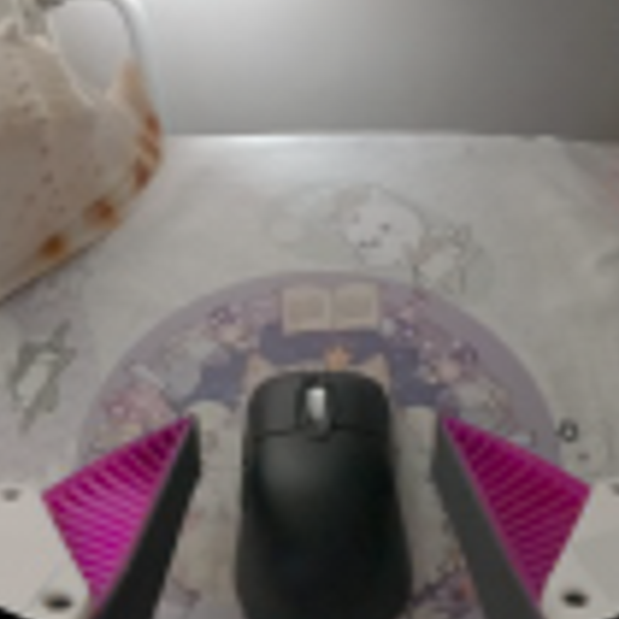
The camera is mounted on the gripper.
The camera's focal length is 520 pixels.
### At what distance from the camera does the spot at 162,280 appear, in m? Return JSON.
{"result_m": 0.293}

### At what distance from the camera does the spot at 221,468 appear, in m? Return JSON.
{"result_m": 0.225}

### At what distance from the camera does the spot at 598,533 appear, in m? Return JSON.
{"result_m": 0.086}

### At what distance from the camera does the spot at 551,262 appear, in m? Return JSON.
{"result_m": 0.289}

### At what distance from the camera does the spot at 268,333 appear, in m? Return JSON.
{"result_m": 0.269}

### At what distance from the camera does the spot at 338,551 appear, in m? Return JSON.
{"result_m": 0.170}

